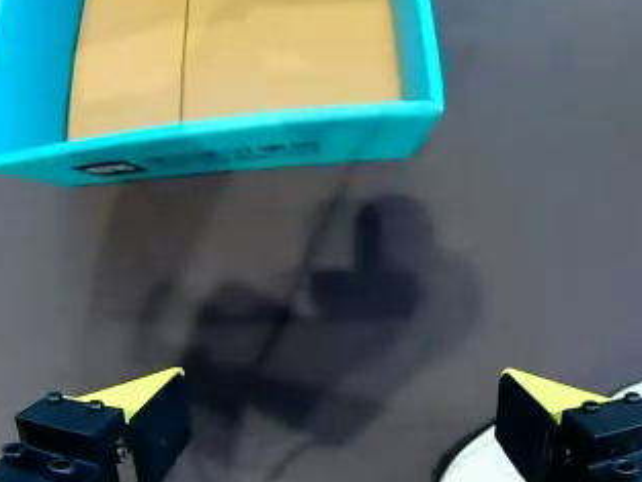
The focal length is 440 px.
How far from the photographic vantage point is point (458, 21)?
1.225 ft

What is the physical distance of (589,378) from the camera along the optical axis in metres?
0.366

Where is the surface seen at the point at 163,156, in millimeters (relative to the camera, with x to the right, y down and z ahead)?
(-119, -62, 307)

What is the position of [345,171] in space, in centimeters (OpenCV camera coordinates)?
(2.2, -6.2, 38.4)

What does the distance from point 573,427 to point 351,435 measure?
35.7 cm

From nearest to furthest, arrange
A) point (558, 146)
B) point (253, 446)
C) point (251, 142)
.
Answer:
point (251, 142) → point (558, 146) → point (253, 446)

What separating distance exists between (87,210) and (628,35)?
0.624 meters

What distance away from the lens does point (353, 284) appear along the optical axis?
38.6cm

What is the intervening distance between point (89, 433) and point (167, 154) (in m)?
0.264

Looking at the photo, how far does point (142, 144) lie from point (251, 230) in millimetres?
148

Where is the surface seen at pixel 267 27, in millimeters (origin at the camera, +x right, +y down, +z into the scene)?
(-54, -207, 386)

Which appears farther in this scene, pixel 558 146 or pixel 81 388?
pixel 81 388

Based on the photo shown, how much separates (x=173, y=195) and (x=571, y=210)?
38.4 centimetres

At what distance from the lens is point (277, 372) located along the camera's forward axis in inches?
15.49

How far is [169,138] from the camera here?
0.850 feet

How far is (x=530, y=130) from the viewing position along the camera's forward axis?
369 mm

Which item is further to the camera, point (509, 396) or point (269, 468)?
point (269, 468)

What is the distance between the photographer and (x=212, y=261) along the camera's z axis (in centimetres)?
39.7

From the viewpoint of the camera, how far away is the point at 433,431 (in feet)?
1.249

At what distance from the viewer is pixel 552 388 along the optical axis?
8.5 cm

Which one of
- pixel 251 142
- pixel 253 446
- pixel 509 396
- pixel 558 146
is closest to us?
pixel 509 396

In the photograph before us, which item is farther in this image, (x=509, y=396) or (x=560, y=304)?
(x=560, y=304)

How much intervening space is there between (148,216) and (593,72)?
0.478 meters
